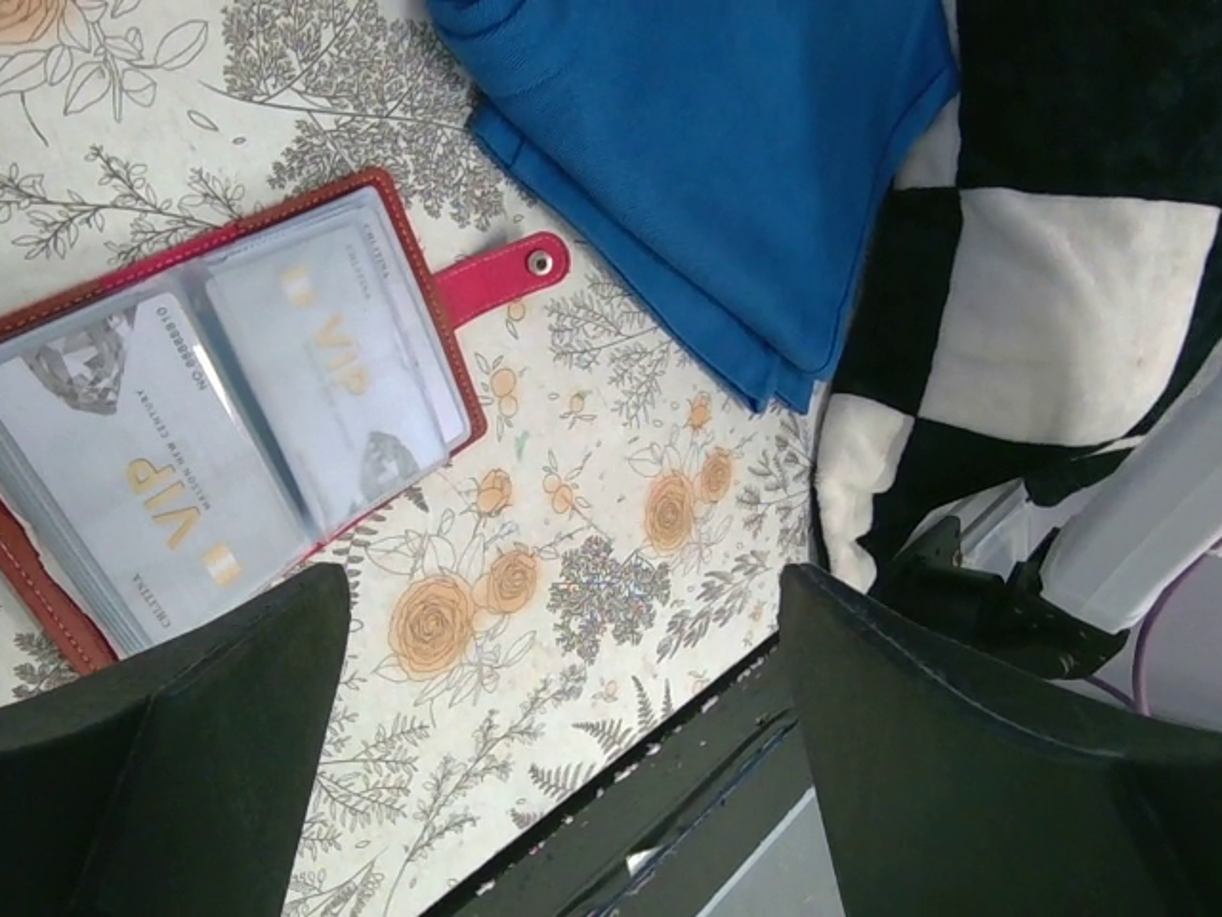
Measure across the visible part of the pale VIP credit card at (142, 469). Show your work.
Real size ≈ 5.2 cm
Edges: (63, 513), (238, 418)
Size in the image = sqrt((238 - 63)^2 + (513 - 418)^2) = 199 px
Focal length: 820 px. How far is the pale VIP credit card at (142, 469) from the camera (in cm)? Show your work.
Depth = focal length * real size / size in the image = 820 * 5.2 / 199 = 21.4 cm
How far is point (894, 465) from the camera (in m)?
0.517
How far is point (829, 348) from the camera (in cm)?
45.6
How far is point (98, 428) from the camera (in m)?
0.212
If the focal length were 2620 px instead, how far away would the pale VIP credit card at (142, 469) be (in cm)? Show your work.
Depth = focal length * real size / size in the image = 2620 * 5.2 / 199 = 68.5 cm
